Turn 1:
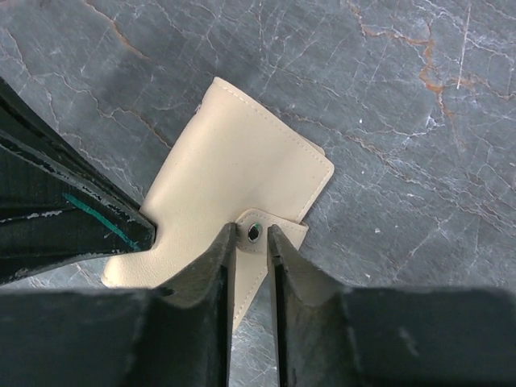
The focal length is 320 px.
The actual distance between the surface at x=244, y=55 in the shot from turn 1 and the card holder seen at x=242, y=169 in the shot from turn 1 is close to 79 mm.
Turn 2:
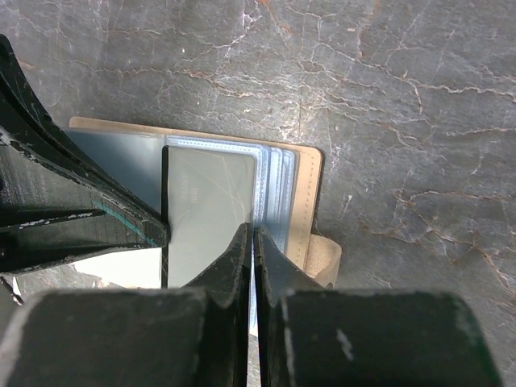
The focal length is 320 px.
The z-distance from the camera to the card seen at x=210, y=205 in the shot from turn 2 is 162 mm.
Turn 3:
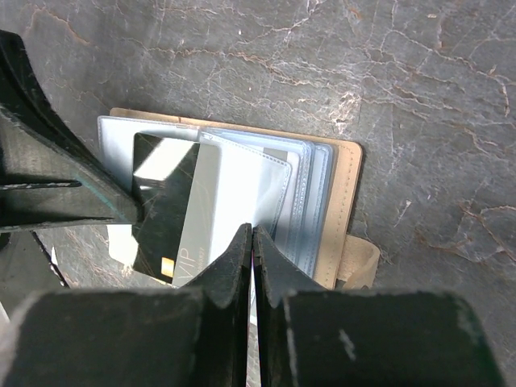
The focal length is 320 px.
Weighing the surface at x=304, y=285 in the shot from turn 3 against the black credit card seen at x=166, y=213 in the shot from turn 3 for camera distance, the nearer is the surface at x=304, y=285 in the shot from turn 3.
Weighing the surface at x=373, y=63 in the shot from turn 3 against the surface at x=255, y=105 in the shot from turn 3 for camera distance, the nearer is the surface at x=373, y=63 in the shot from turn 3.
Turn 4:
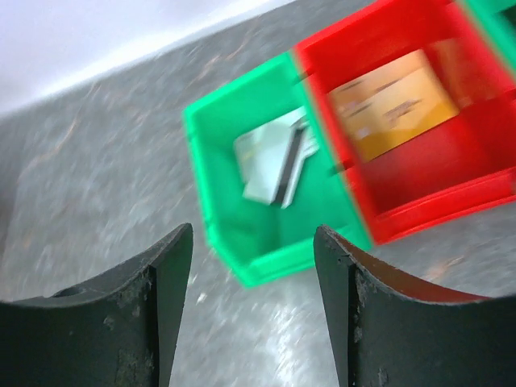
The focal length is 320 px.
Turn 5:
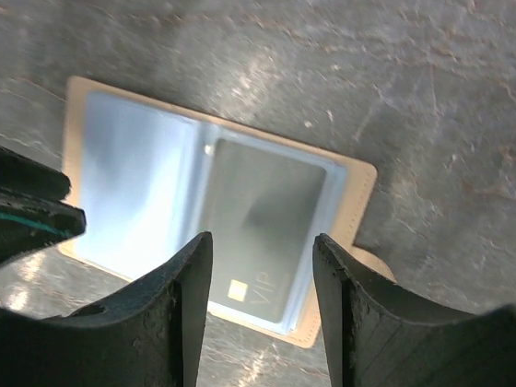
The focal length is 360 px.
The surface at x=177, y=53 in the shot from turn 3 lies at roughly 183 mm from the camera.
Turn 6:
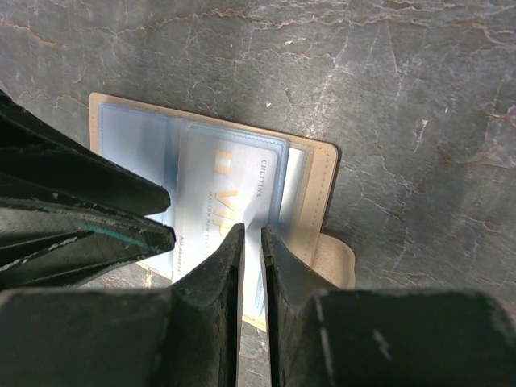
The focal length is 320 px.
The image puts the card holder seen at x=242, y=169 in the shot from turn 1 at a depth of 148 mm.
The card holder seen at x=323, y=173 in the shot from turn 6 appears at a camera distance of 138 mm.
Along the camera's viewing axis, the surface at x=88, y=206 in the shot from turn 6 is 126 mm out.
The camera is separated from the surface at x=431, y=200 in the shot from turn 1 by 177 mm.
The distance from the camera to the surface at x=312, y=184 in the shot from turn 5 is 170 mm.
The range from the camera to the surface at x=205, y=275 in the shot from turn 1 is 88 mm.
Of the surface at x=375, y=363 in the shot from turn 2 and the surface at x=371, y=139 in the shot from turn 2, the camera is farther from the surface at x=371, y=139 in the shot from turn 2.
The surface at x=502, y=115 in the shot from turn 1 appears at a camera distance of 175 mm.
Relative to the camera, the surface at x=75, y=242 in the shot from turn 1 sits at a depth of 119 mm.
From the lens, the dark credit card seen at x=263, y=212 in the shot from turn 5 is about 177 mm away.
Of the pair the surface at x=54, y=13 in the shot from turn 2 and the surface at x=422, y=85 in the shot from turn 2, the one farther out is the surface at x=54, y=13 in the shot from turn 2.
